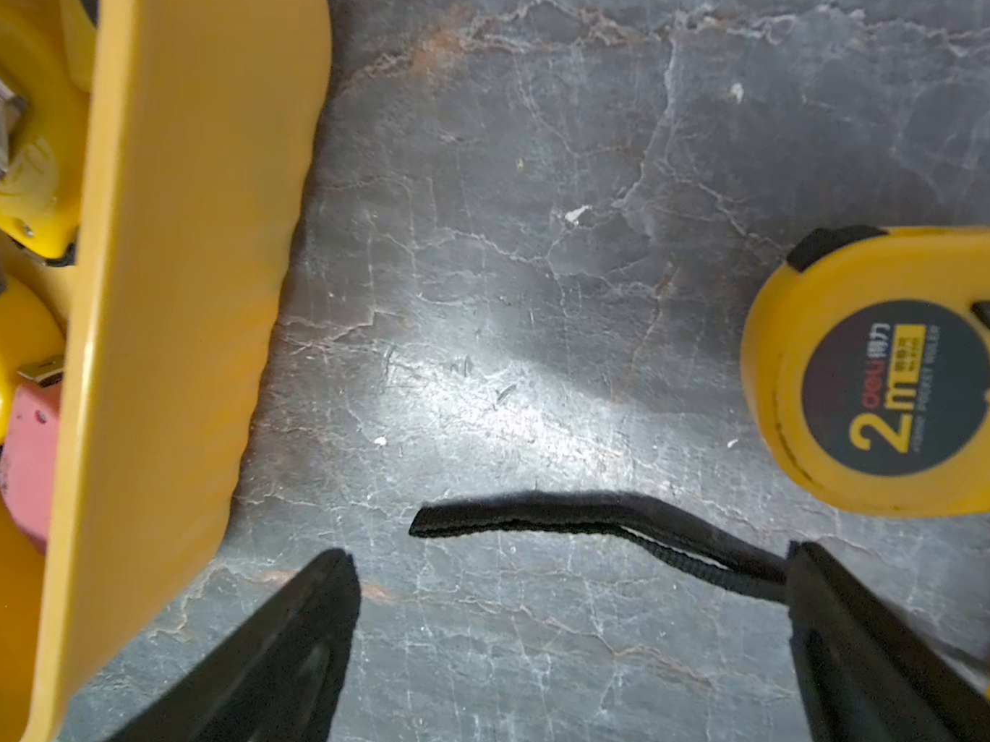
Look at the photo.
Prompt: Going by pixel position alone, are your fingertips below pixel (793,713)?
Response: No

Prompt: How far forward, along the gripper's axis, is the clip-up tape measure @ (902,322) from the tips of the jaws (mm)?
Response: Around 23 mm

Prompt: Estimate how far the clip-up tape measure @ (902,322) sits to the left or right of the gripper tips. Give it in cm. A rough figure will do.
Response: Right by 7 cm

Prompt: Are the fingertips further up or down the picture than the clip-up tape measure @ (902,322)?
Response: Down

